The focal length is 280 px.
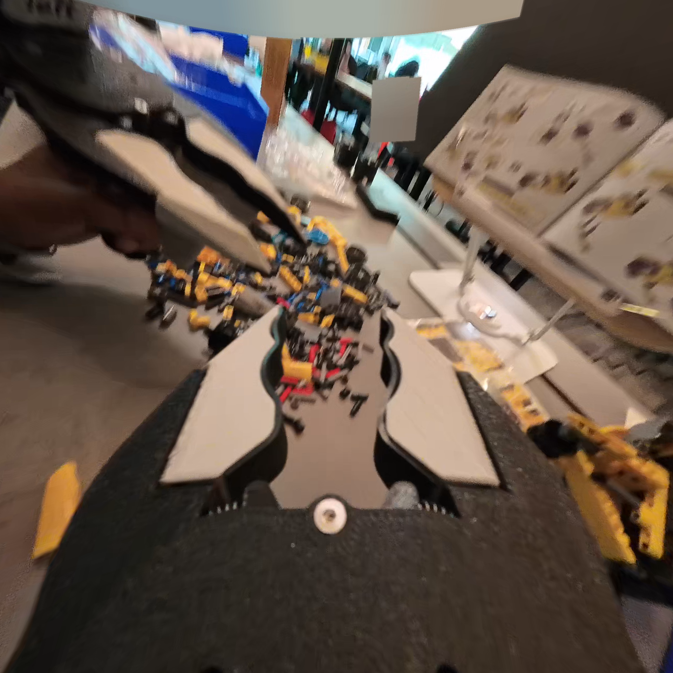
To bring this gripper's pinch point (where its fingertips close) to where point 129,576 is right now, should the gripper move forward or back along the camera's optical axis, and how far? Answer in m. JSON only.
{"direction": "back", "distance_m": 0.108}

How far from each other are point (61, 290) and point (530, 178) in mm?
456

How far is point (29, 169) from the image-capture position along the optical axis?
16.5cm

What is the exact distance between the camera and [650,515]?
0.675ft

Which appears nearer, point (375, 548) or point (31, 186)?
point (375, 548)

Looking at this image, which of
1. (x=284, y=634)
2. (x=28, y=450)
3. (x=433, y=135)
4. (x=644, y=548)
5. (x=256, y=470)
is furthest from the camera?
(x=433, y=135)

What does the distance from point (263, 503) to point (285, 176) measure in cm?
56.5

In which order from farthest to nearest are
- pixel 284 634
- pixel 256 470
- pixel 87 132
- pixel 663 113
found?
pixel 663 113 → pixel 87 132 → pixel 256 470 → pixel 284 634

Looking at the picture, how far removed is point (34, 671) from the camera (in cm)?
3.9

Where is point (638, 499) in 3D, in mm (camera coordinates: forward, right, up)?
(225, 241, -130)

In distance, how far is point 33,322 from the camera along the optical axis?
0.20 meters

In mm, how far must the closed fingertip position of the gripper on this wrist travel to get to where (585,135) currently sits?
328

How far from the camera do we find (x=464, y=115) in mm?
363

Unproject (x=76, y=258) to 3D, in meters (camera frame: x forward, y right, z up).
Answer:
(0.257, -0.236, 0.071)

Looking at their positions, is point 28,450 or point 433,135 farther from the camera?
point 433,135

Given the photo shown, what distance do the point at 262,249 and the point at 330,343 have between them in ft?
0.53

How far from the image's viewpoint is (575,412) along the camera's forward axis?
364mm

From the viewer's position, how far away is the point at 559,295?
300.4 cm

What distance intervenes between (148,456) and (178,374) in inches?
6.66

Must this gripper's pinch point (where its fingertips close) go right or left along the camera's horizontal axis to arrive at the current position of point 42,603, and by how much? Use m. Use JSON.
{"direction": "left", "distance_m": 0.046}

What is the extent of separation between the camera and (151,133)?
172 mm

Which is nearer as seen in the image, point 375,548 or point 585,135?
point 375,548

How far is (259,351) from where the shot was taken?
10.1 cm

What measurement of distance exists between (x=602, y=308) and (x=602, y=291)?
18mm

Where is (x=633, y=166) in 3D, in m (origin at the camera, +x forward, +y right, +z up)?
(0.250, 0.263, 0.150)

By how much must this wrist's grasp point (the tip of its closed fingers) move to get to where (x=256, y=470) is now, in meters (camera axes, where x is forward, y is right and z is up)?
(-0.086, -0.019, -0.046)

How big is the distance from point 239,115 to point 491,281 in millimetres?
528
